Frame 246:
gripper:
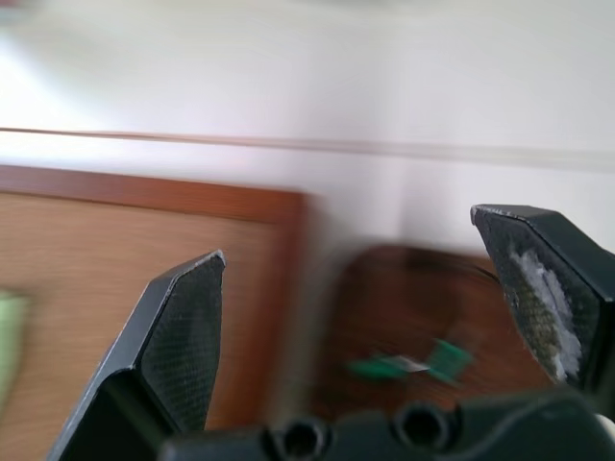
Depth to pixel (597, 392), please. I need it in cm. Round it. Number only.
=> 6
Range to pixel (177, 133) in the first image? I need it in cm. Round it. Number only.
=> 20
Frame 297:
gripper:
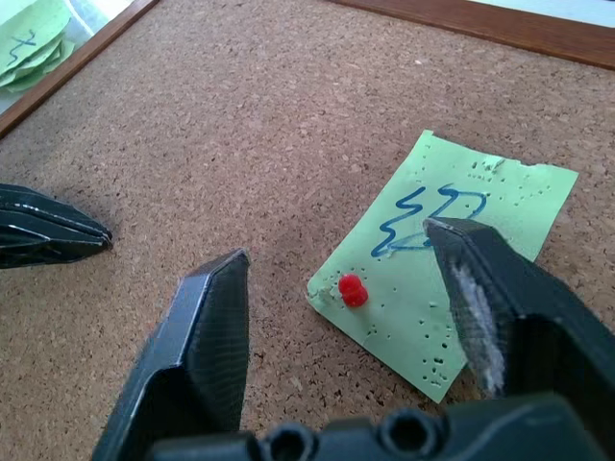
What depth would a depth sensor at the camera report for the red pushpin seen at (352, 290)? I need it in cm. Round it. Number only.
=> 11
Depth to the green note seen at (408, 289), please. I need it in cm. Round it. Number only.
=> 12
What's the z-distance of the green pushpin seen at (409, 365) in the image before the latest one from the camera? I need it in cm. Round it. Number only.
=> 14
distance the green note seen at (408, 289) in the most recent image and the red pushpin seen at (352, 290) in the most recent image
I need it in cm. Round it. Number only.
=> 2
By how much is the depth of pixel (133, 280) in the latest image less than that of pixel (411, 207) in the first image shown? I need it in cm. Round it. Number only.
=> 2
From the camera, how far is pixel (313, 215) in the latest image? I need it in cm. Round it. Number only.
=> 14
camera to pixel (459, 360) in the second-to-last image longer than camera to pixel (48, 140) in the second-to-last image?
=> no
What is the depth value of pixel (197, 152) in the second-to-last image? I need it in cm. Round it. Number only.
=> 19
